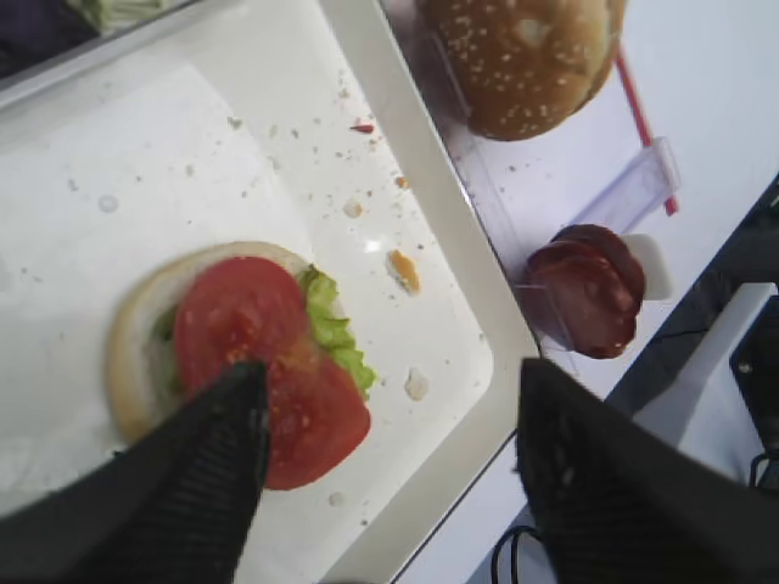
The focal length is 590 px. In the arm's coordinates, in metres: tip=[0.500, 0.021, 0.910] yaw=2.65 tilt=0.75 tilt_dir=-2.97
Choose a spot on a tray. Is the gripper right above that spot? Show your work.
Tray: pixel (209, 139)
Spot straight below the gripper: (191, 356)
Error right in the image ~ 0.004 m
Error up in the image ~ 0.081 m
Image right, in the arm's axes = (cos(yaw), sin(yaw)) = (cos(2.65), sin(2.65)) = (-0.882, 0.472)
Image up, in the arm's axes = (-sin(yaw), cos(yaw)) = (-0.472, -0.882)
Move = error right * image right + error up * image up = 0.004 * (-0.882, 0.472) + 0.081 * (-0.472, -0.882) = (-0.042, -0.070) m
Goal = tip + move = (0.500, 0.021) + (-0.042, -0.070) = (0.458, -0.049) m
Length of the move = sqrt((-0.042)**2 + (-0.070)**2) = 0.082 m
Lined up (within 0.02 m)? 0.082 >= 0.02, so no
